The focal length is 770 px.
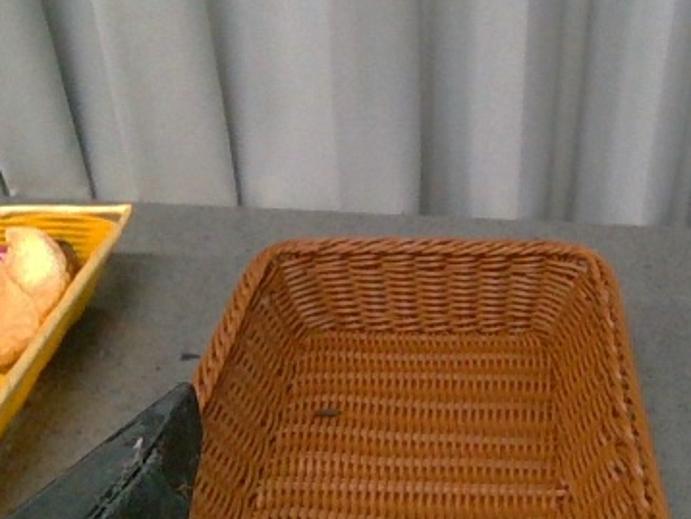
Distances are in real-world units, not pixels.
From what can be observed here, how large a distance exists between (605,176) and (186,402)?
64.4cm

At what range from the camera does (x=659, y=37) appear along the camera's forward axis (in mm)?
590

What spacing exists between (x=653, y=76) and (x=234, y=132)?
37.7 centimetres

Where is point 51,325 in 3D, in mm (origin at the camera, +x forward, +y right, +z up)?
(506, -182, -40)

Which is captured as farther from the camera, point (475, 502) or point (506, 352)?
point (506, 352)

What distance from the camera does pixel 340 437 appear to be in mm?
466

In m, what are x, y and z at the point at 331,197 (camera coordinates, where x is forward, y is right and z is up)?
(0.730, -0.012, 0.058)

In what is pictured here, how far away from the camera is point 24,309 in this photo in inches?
20.98

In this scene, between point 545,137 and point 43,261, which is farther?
point 545,137

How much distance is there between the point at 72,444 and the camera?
0.498m

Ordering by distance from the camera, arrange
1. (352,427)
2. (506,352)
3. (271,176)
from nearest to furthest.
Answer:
1. (352,427)
2. (506,352)
3. (271,176)

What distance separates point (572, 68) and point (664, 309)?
0.227 m

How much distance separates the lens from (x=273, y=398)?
489 millimetres

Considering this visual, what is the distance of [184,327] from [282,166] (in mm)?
203

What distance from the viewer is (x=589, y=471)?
1.304 ft

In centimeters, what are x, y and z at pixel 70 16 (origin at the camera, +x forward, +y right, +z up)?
(67.7, -23.3, 20.8)

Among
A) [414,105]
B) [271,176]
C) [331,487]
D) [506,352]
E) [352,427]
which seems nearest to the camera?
[331,487]

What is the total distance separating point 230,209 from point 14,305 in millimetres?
253

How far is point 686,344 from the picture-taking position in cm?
53.4

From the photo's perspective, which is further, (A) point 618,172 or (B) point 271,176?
(B) point 271,176

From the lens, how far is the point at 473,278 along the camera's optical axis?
529 mm

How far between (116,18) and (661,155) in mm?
471

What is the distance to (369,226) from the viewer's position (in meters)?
0.711
